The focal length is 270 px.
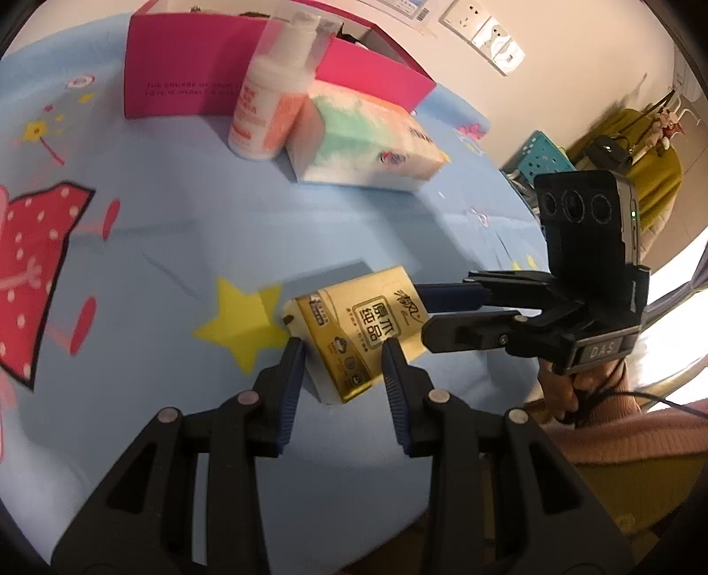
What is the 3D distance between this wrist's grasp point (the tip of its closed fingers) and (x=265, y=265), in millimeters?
61

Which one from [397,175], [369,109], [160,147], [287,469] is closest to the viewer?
[287,469]

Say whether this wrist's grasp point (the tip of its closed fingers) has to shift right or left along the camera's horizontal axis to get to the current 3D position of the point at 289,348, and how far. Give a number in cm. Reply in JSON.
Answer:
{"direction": "left", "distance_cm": 2.1}

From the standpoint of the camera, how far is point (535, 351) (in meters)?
0.09

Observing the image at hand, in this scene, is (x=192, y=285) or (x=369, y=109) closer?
(x=192, y=285)

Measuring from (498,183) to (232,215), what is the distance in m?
0.47

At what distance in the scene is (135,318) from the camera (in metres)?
0.10

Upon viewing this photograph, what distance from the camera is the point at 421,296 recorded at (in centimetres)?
15.5

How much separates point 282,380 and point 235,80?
0.698 feet

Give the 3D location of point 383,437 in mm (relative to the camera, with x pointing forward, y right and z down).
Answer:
(129, 22, 87)

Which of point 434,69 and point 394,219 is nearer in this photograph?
point 394,219

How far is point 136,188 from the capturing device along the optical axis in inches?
4.88

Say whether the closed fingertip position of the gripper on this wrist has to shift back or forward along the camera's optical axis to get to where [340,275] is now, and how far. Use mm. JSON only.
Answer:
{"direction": "forward", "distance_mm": 35}

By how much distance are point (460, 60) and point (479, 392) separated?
0.57 m

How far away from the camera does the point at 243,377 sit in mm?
113

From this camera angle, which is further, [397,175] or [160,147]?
[397,175]

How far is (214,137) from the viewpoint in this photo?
0.17 meters

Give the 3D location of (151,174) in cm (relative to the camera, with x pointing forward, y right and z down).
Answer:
(13.3, -12.2, -6.7)

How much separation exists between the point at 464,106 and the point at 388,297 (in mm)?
576

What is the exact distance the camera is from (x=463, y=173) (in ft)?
1.15

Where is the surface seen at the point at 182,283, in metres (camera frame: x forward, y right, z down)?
(0.118, -0.080, 0.002)

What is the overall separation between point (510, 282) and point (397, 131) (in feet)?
0.45

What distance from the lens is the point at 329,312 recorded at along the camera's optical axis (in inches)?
4.75

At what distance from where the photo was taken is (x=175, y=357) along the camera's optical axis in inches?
4.00

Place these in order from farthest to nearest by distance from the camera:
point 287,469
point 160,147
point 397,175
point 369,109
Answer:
point 397,175
point 369,109
point 160,147
point 287,469

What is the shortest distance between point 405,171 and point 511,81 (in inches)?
22.23

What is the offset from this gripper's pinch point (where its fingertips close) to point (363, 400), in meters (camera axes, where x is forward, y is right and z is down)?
(0.004, 0.011, 0.031)
